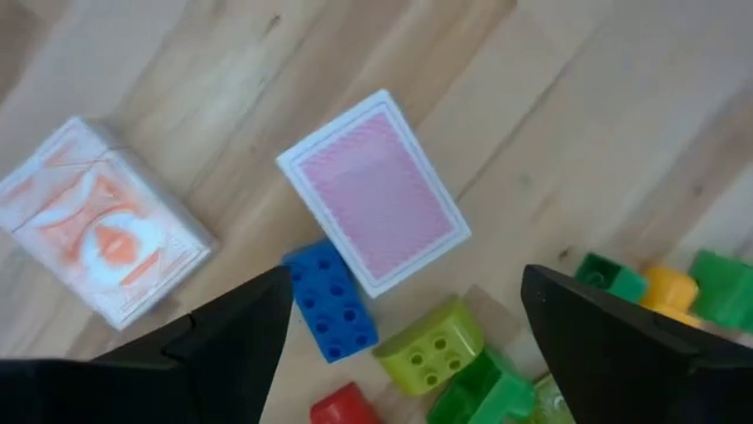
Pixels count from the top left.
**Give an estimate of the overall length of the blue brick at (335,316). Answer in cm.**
Around 6 centimetres

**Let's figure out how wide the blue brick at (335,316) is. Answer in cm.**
Around 3 centimetres

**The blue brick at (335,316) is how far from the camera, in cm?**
Around 21 centimetres

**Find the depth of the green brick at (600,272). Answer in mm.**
Around 223 millimetres

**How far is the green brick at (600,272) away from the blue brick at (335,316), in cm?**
Around 16 centimetres

